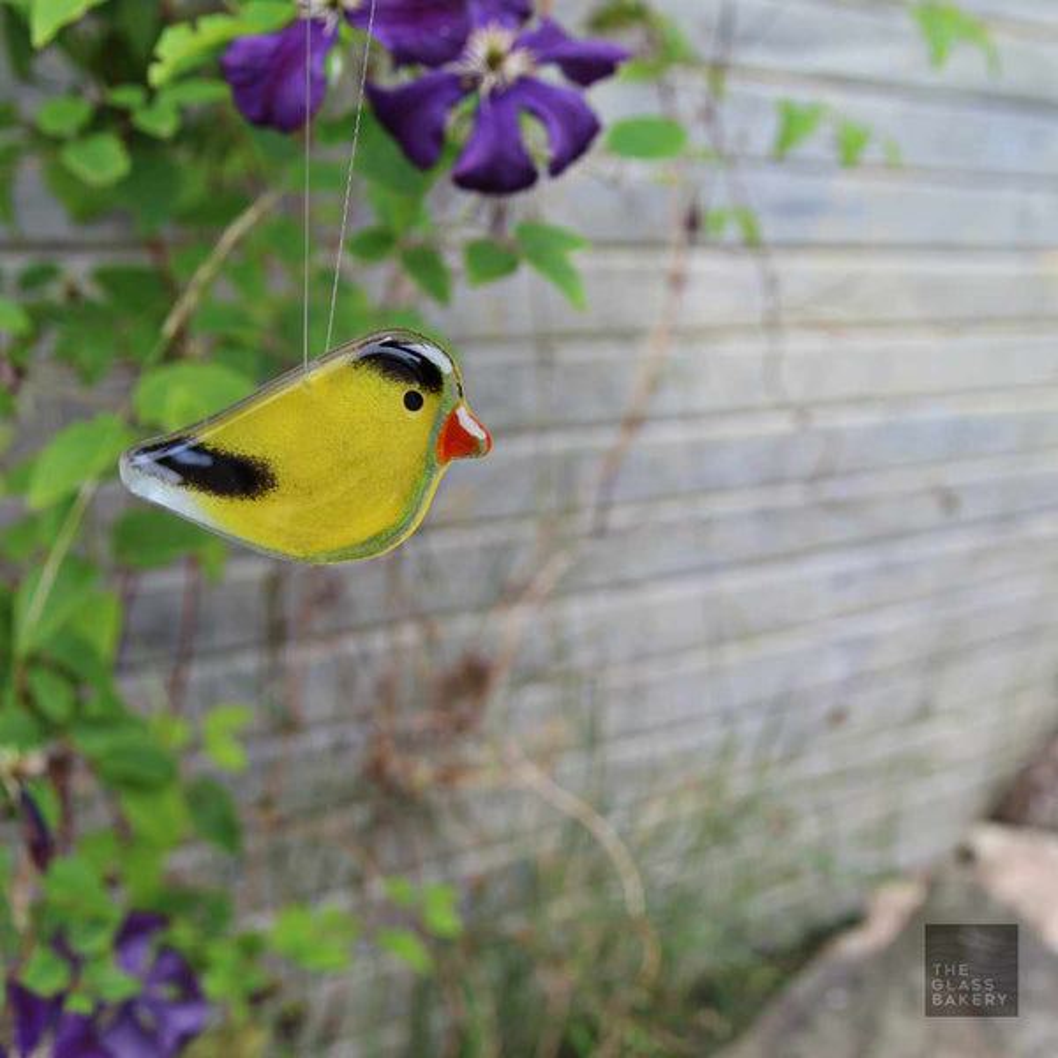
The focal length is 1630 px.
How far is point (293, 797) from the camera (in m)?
1.293
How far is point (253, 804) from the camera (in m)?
1.261
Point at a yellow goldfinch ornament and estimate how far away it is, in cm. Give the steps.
Position in the image: (320, 455)
Opposite edges: (136, 494), (468, 409)
Size in the image = sqrt((468 - 136)^2 + (494 - 409)^2) = 343 px
Real size: about 8.7 cm
Depth = focal length * real size / size in the image = 1630 * 8.7 / 343 = 41.3 cm
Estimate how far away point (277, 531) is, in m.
0.418
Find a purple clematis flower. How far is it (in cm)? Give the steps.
Position in the image: (157, 997)
Opposite edges: (150, 916), (156, 1057)
Size in the image = sqrt((156 - 150)^2 + (1057 - 916)^2) = 141 px
Real size: about 7.4 cm
Depth = focal length * real size / size in the image = 1630 * 7.4 / 141 = 85.5 cm
